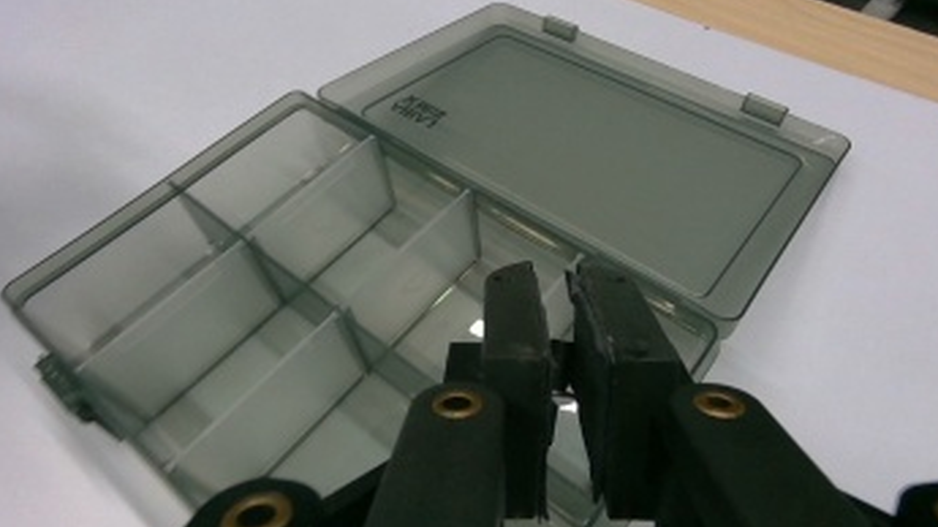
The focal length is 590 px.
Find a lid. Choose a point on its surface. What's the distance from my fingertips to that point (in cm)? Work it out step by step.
Where the fingertips would meet: at (550, 321), depth ≈ 11.2 cm
Lid: at (667, 172), depth ≈ 26.2 cm
Forward = object depth − fingertip depth = 26.2 − 11.2 = 15.0 cm
Right of the fingertips ≈ 6.4 cm
Down from the fingertips ≈ -5.5 cm
Distance = √(forward² + right² + down²) = √(15.0² + 6.4² + (-5.5)²) = 17.2 cm
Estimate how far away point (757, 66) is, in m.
0.310
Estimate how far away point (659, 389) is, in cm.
6.9
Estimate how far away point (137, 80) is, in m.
0.325
